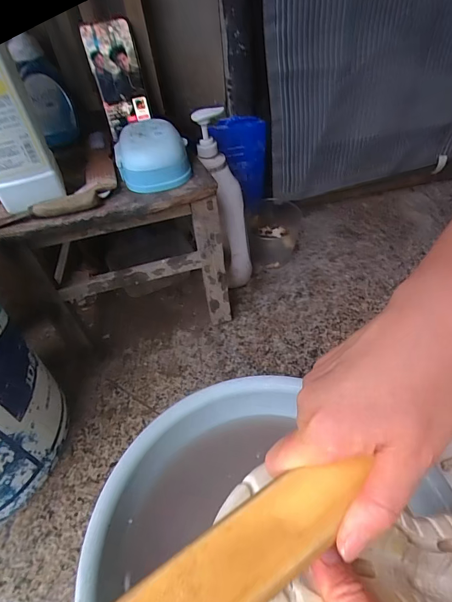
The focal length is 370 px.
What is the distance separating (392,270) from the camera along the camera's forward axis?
709mm

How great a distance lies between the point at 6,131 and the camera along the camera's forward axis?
1.313 feet

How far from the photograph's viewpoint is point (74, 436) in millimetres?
545

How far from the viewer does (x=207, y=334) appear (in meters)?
0.66

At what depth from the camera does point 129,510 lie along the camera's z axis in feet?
1.27

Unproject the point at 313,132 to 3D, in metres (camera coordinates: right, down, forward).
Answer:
(0.191, -0.368, 0.800)

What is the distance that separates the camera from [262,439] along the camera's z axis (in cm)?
43.1

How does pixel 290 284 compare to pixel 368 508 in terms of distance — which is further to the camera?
pixel 290 284

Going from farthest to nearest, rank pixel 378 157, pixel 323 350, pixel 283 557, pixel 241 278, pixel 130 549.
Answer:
pixel 378 157, pixel 241 278, pixel 323 350, pixel 130 549, pixel 283 557

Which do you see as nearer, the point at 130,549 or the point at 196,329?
the point at 130,549

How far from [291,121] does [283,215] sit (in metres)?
0.19

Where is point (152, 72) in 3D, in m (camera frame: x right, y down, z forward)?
(-0.118, -0.367, 0.587)

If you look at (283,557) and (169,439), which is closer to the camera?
(283,557)

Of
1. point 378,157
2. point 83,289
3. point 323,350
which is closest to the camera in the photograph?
point 83,289

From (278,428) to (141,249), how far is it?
0.48 meters

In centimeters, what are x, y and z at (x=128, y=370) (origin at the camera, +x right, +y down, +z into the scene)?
(-16.4, 11.8, 61.5)

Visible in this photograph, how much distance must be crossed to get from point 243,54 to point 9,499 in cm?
75.8

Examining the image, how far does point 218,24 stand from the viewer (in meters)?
0.63

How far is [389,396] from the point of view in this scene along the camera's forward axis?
179 millimetres

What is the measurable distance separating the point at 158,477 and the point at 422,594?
0.26 metres

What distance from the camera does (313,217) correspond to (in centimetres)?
85.6

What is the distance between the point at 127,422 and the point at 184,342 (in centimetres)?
16.3

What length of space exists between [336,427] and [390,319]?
0.218ft
